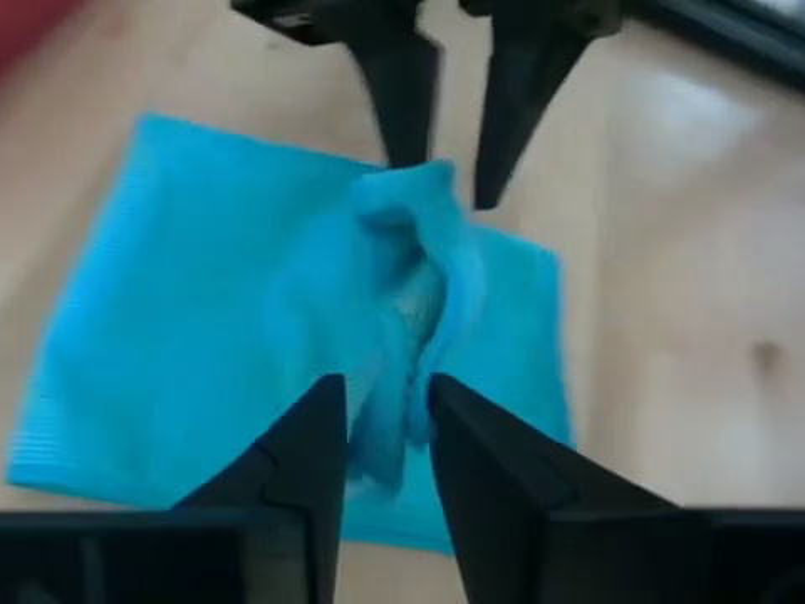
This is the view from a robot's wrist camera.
- How far should you strafe to line up with the blue cloth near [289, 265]?
(A) right: 3.1 centimeters
(B) left: 3.1 centimeters
- (B) left: 3.1 centimeters
- The blue cloth: how far in front of the fingers, along the direction the hand points?
(A) 18.4 centimeters
(B) 7.1 centimeters
(C) 4.4 centimeters
(D) 11.4 centimeters
- (D) 11.4 centimeters
